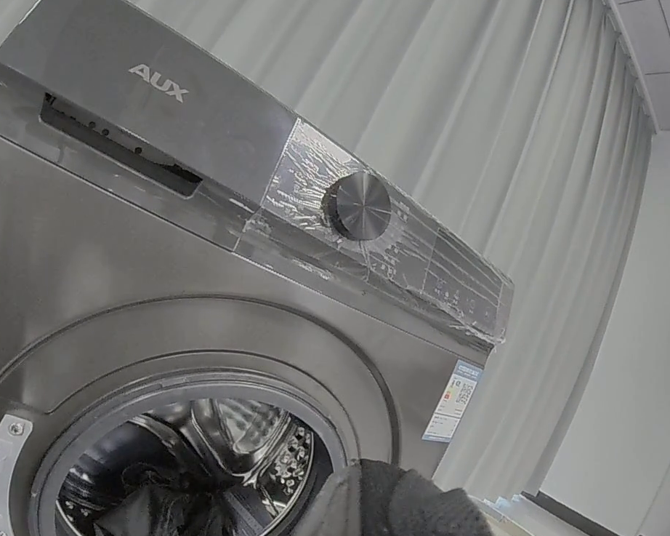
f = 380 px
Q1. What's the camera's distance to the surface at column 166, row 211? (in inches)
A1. ~10.0in

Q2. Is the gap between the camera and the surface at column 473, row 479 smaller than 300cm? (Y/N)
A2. Y

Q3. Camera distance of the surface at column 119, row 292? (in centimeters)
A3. ~24.9cm

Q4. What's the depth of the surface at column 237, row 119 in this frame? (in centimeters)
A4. ~26.7cm

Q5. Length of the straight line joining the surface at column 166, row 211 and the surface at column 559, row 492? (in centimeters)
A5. ~271.2cm

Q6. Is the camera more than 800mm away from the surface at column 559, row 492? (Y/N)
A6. Y

